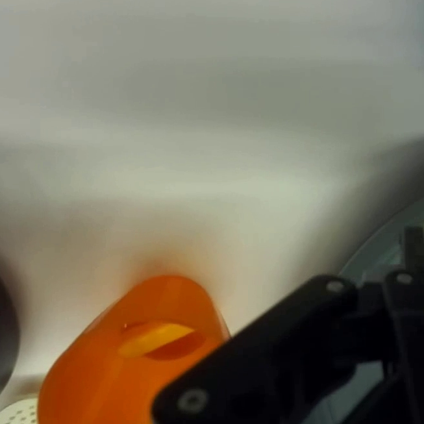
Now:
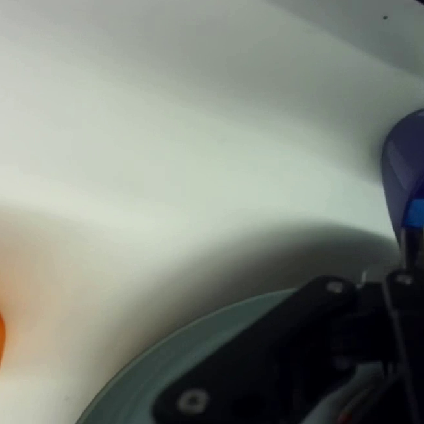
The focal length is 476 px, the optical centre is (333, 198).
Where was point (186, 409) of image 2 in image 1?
on the gripper
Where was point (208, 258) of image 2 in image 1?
[351, 198]
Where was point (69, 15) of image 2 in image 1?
[190, 27]
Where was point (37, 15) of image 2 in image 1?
[167, 35]
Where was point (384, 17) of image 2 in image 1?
out of view
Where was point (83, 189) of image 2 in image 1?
[239, 168]
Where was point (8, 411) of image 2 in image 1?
hidden
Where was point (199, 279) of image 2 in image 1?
[349, 218]
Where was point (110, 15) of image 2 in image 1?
[220, 16]
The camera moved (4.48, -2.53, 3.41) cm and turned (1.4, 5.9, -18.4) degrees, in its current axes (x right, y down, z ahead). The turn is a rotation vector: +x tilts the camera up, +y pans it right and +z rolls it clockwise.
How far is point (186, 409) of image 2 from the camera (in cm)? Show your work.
Match in image 1: it moves with the camera, so can't triangulate
Depth ≈ 8.3 cm
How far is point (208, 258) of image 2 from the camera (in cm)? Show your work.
Match in image 1: (351, 198)
Lens distortion: small
Without the rotation = (351, 198) rotated by (-1.4, -5.9, 18.4) degrees = (300, 207)
Disparity in x = 300 − 208 = 92 px
Pixels from centre = 300 − 333 = -33 px
Depth = (focal length × move right − pixels from centre × move ahead) ÷ disparity = (476 × 4.48 − (-33) × 3.41) ÷ 92 = (2132.48 − (-112.53)) ÷ 92 = 2245.01 ÷ 92 = 24.4 cm
